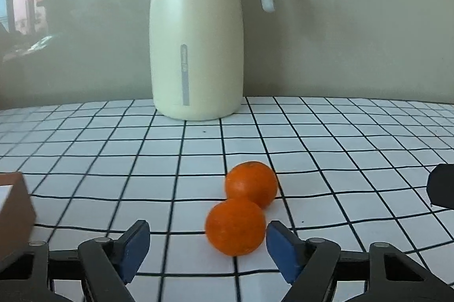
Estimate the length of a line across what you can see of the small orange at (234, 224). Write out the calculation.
True size ≈ 3.7 cm
Opposite edges: (231, 199), (239, 255)
Size in the image = √((239 − 231)² + (255 − 199)²) = 57 px
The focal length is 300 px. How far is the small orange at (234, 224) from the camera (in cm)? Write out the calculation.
Depth = focal length × true size / size in the image = 300 × 3.7 / 57 = 19.5 cm
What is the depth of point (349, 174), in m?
0.279
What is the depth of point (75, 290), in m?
0.157
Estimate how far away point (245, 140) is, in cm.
35.0
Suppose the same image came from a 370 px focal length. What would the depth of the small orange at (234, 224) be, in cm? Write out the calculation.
Depth = focal length × true size / size in the image = 370 × 3.7 / 57 = 24.0 cm
